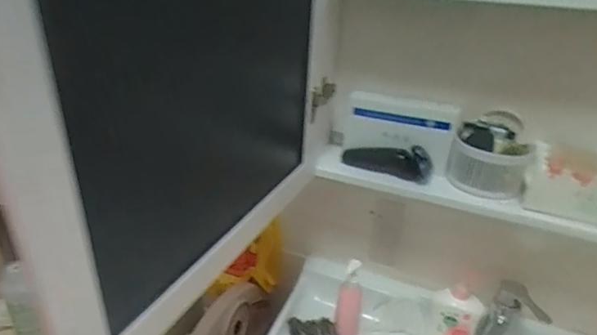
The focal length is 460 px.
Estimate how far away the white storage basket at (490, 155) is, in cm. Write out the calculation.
Edge pixels: (448, 155), (534, 155)
Actual size: about 14.7 cm
Apparent size = 534 - 448 = 86 px
Depth = focal length * actual size / apparent size = 460 * 14.7 / 86 = 78.6 cm
